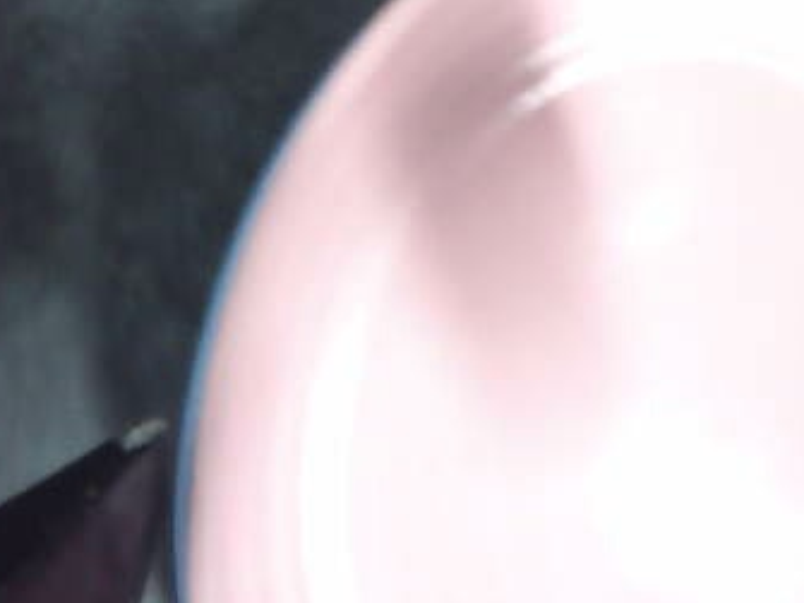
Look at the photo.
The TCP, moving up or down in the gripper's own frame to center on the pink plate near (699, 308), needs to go 0.021 meters down.
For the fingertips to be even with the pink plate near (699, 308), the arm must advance 0.077 meters.
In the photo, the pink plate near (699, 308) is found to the right of the gripper.
